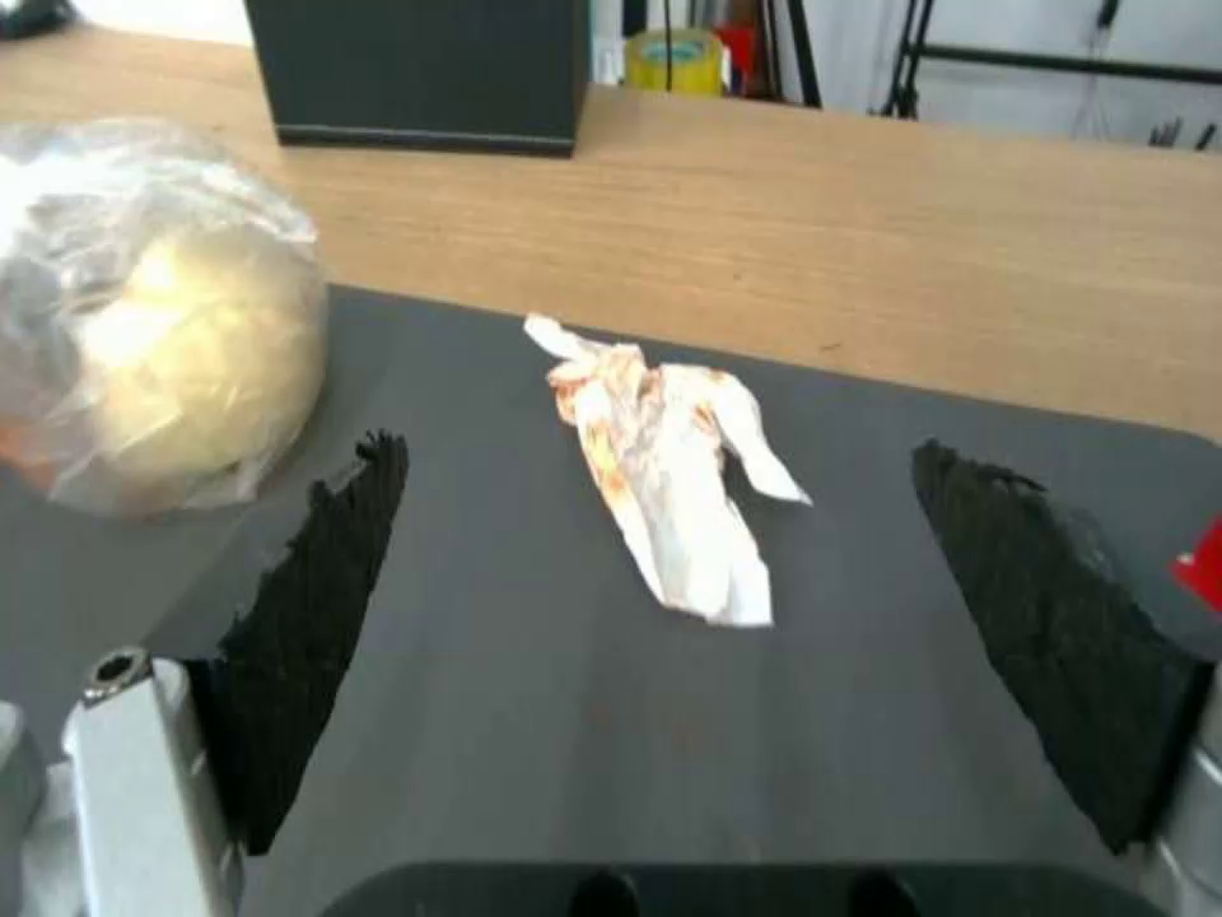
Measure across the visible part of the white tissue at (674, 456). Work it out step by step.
True span: about 6.2 cm
Edges: (602, 494), (758, 414)
Span in the image = sqrt((758 - 602)^2 + (494 - 414)^2) = 175 px
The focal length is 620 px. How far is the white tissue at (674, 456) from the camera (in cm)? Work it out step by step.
Depth = focal length * true span / span in the image = 620 * 6.2 / 175 = 22.0 cm
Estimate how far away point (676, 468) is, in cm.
21.5
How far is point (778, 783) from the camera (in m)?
0.17
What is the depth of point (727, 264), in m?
0.33
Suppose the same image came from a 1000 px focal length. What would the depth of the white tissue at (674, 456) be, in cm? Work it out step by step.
Depth = focal length * true span / span in the image = 1000 * 6.2 / 175 = 35.4 cm
